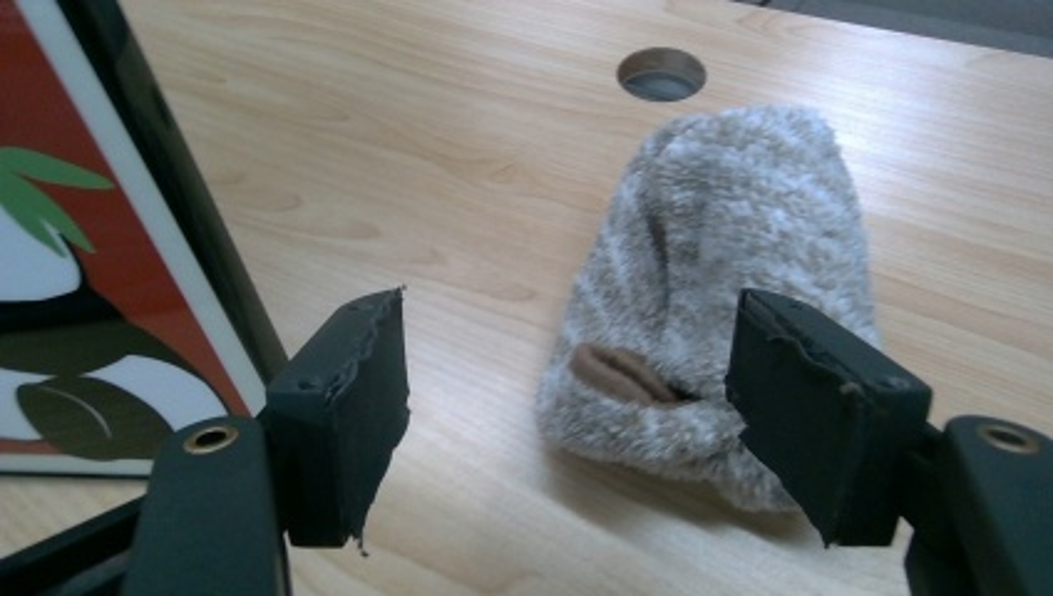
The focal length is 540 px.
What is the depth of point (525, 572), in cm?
17.4
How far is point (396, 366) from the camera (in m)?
0.092
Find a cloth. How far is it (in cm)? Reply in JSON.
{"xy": [731, 249], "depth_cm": 15.6}
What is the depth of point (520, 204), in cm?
25.8
